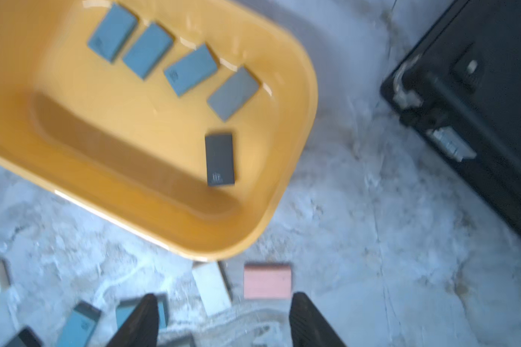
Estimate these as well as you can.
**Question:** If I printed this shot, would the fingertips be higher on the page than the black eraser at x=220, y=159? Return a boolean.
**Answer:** false

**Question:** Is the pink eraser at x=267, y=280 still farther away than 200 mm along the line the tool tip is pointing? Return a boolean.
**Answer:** false

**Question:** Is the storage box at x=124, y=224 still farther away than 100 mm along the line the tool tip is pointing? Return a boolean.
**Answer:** false

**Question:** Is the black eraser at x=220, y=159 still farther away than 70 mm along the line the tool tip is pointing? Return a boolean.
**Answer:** true

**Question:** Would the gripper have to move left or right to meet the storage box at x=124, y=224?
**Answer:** left

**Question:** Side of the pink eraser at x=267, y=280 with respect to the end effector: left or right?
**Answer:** right

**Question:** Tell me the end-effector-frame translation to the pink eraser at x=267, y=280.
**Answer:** 38 mm to the right, then 107 mm down, then 102 mm forward

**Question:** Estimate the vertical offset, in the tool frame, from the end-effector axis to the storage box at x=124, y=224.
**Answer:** 25 mm down

